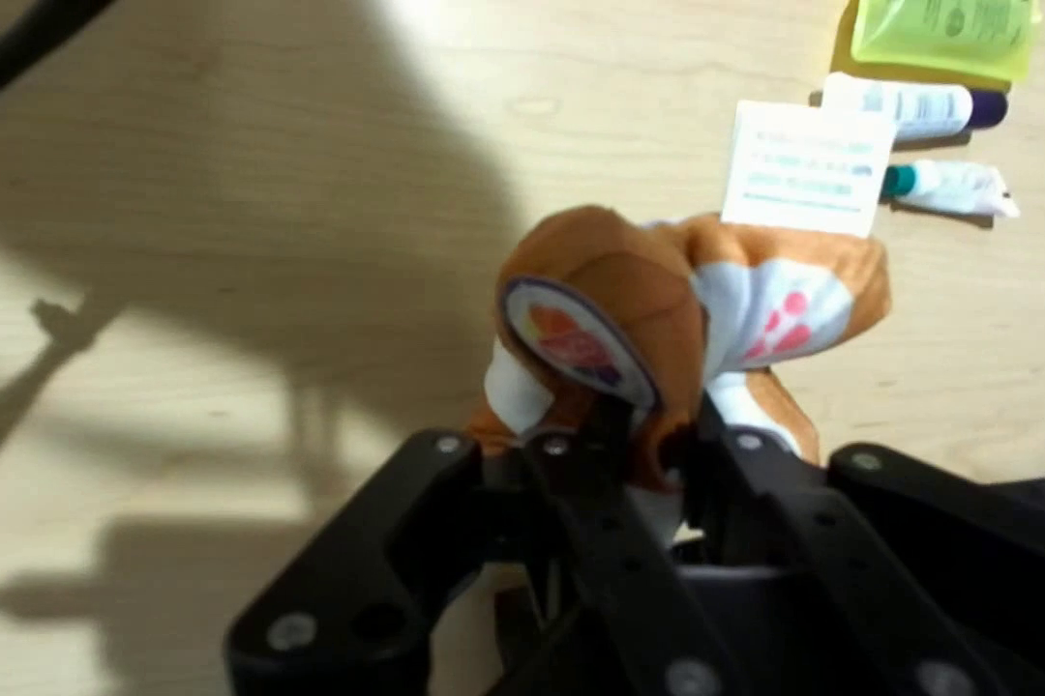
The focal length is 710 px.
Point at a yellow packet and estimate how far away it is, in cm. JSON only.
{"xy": [948, 40], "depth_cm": 27.7}
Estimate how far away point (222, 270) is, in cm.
21.6
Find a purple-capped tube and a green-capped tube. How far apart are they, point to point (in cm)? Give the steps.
Purple-capped tube: at (914, 104), depth ≈ 27.2 cm
Green-capped tube: at (958, 187), depth ≈ 29.1 cm
Difference in the image plane ≈ 3.9 cm
Depth difference = 29.1 - 27.2 = 1.9 cm
Distance = √(difference in the image plane² + depth difference²) = √(3.9² + 1.9²) = 4.3 cm
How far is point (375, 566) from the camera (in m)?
0.095
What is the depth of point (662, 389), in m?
0.139
